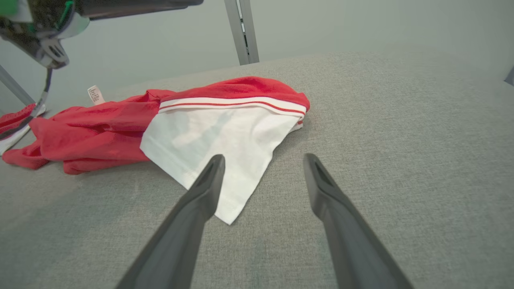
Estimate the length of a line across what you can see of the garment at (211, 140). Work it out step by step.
Actual span ≈ 13.9 cm
Endpoints: (181, 184), (257, 77)
Span in pixels = sqrt((257 - 181)^2 + (184 - 77)^2) = 131 px
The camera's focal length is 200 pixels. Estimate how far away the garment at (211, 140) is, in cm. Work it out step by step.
Depth = focal length * actual span / span in pixels = 200 * 13.9 / 131 = 21.2 cm
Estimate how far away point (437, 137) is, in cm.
18.8
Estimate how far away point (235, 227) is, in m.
0.16
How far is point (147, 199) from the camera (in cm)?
18.9
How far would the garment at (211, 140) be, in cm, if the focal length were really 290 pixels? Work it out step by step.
Depth = focal length * actual span / span in pixels = 290 * 13.9 / 131 = 30.8 cm
